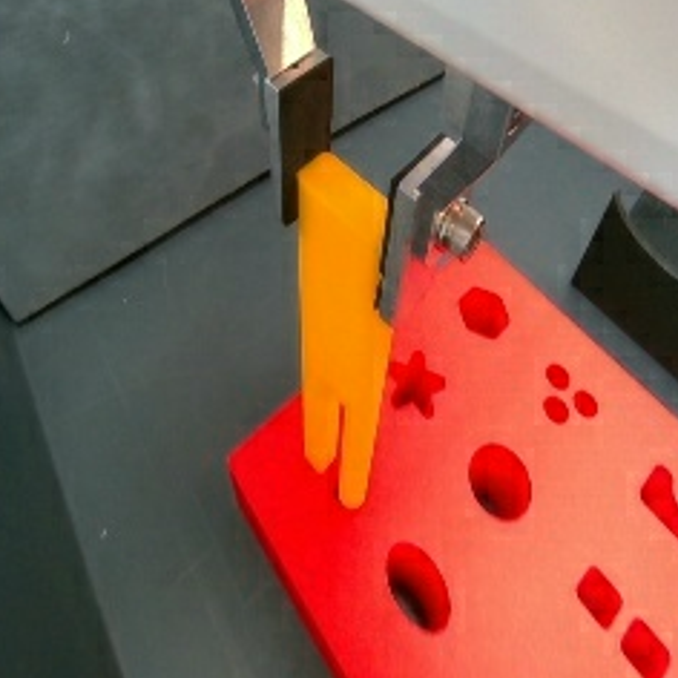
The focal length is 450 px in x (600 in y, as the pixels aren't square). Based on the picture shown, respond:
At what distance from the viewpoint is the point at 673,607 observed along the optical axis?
0.233 meters

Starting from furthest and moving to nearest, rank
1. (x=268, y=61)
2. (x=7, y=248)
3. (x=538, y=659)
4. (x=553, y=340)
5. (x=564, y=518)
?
(x=7, y=248) → (x=553, y=340) → (x=564, y=518) → (x=538, y=659) → (x=268, y=61)

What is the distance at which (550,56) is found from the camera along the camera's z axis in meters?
0.065

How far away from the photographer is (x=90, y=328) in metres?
0.358

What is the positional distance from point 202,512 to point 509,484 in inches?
7.71

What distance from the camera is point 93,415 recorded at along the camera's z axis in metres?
0.323

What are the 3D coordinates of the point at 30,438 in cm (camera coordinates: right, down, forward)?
(-21.1, 5.1, 29.5)

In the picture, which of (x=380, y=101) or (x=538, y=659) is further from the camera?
(x=380, y=101)

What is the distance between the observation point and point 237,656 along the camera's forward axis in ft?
0.839

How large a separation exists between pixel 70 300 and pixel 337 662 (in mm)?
310

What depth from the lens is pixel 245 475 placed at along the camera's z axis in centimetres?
25.6

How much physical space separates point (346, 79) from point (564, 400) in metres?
0.334

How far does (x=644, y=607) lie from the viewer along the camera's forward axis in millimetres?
233

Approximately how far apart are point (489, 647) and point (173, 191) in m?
0.359

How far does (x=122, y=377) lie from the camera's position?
338 mm

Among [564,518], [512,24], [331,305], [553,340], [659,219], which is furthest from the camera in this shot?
[659,219]

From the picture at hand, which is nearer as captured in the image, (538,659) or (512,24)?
(512,24)

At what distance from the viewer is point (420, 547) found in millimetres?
241

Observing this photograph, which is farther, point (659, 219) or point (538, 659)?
point (659, 219)

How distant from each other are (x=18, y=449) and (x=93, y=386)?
66mm

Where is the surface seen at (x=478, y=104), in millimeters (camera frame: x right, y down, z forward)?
(32, -40, 103)

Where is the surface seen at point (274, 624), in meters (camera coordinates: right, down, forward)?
(-0.038, 0.127, 0.265)

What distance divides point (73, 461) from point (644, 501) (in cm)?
37.4
